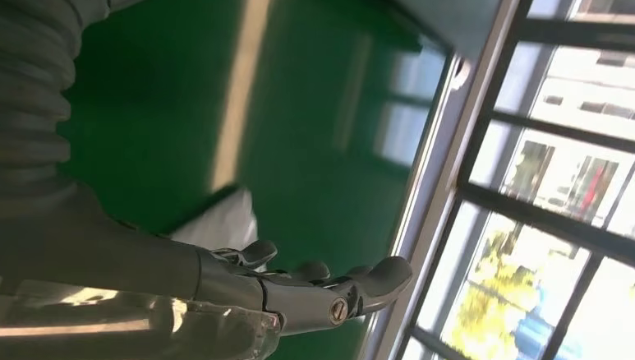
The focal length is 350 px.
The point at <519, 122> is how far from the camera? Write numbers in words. Two hundred ninety-seven centimetres.
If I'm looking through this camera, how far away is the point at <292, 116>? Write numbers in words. Forty-seven centimetres.
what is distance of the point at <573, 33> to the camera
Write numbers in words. Two hundred seventy-eight centimetres.
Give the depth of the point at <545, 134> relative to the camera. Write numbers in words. Two hundred ninety centimetres.
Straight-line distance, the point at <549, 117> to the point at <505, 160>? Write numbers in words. Forty-nine centimetres.
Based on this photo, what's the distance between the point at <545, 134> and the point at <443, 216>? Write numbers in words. One hundred six centimetres.
